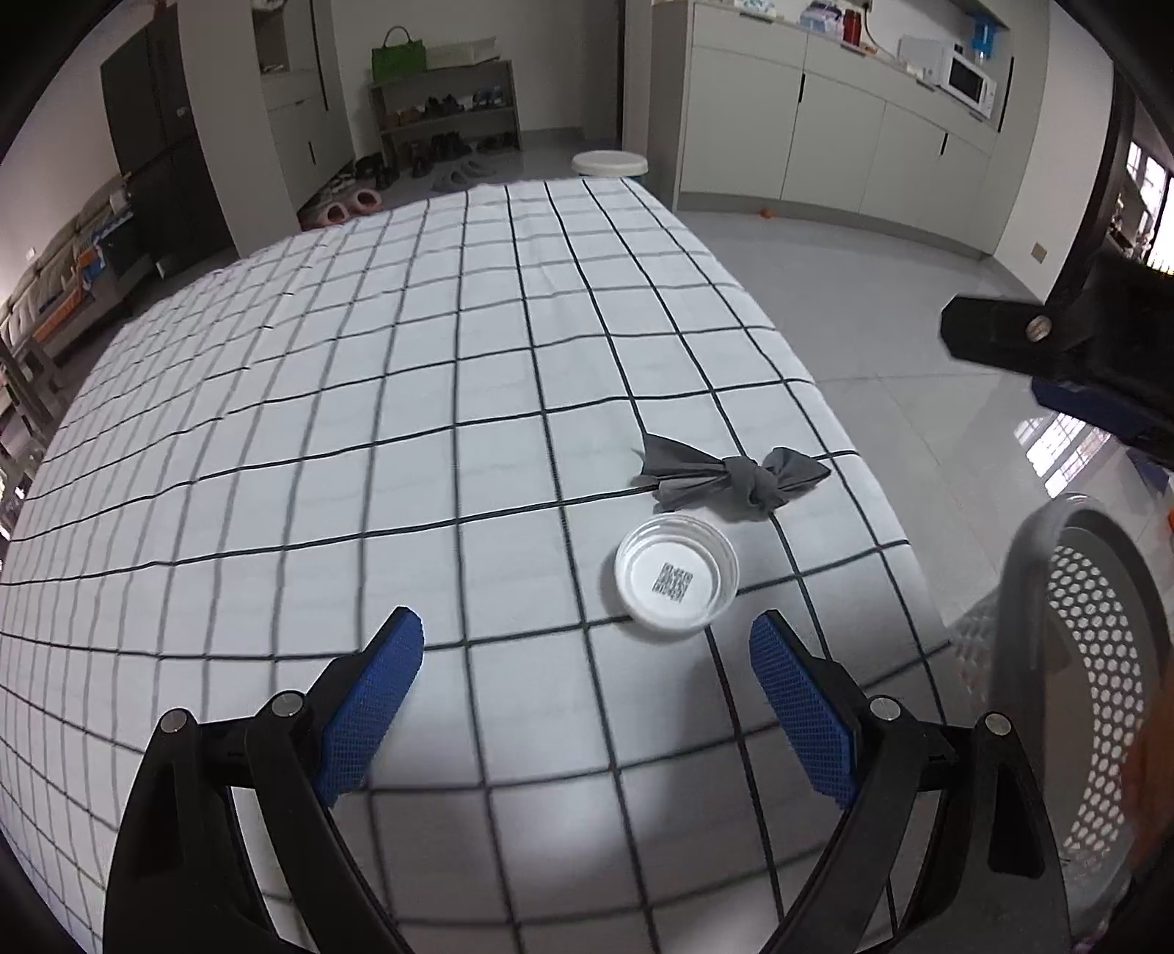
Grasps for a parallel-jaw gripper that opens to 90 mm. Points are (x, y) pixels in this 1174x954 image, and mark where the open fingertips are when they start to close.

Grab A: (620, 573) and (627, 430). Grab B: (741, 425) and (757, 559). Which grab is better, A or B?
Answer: B

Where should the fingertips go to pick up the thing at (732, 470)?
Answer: [[735, 453], [748, 534]]

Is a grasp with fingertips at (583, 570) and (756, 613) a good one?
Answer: Yes

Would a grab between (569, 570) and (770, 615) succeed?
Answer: Yes

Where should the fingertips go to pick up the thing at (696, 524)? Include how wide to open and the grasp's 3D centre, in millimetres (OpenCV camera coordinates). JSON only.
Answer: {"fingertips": [[591, 537], [762, 605]], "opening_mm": 63, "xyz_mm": [30, 27, 147]}

